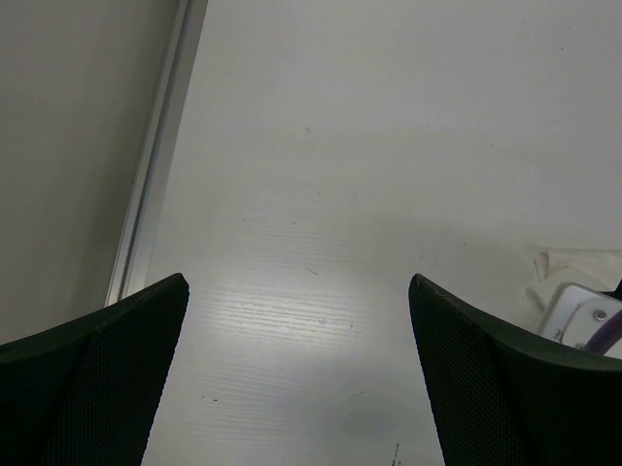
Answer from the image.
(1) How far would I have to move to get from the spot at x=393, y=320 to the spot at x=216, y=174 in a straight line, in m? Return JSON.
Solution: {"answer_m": 0.250}
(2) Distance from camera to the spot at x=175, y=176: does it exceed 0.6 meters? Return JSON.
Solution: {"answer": false}
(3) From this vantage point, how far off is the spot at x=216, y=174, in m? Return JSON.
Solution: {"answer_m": 0.432}
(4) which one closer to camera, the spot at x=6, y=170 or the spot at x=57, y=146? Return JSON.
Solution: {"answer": "spot at x=6, y=170"}
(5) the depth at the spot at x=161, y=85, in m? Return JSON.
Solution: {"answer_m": 0.490}
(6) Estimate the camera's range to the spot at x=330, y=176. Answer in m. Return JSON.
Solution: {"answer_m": 0.428}
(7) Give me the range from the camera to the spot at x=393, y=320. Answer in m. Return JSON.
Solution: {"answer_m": 0.382}
